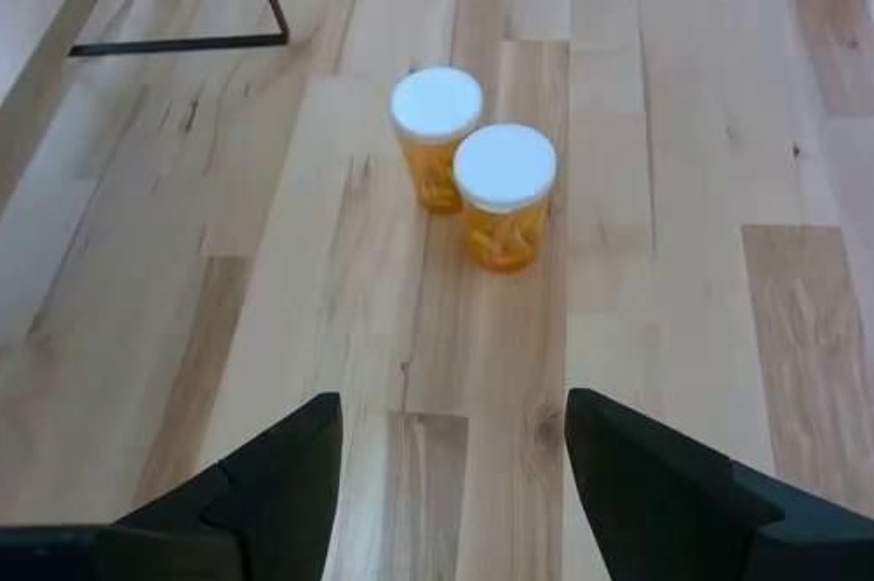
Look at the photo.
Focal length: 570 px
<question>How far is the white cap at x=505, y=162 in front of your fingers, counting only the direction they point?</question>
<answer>16.3 centimetres or so.</answer>
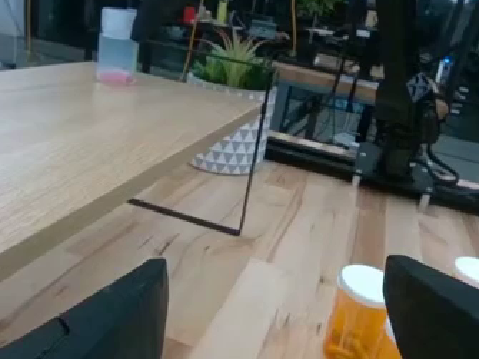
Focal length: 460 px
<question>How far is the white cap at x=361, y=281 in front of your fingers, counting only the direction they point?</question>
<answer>19.6 centimetres or so.</answer>
